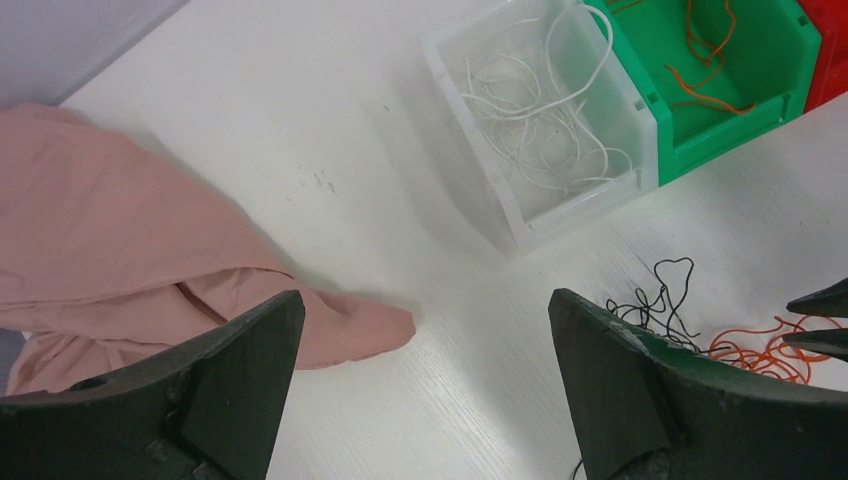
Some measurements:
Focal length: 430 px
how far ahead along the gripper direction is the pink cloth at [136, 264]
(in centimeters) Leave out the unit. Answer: 13.5
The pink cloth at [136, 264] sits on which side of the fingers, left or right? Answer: left
